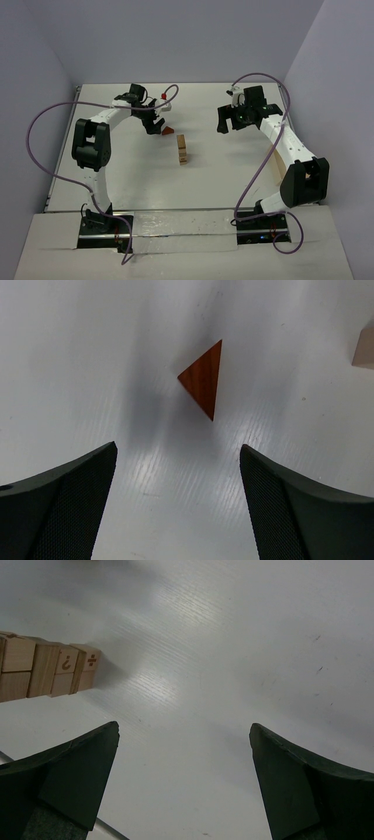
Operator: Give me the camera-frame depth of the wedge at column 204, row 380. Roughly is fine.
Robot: 16 cm.
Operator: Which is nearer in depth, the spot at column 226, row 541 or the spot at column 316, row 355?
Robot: The spot at column 316, row 355 is in front.
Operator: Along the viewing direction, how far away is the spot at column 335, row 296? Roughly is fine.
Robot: 18 cm, roughly.
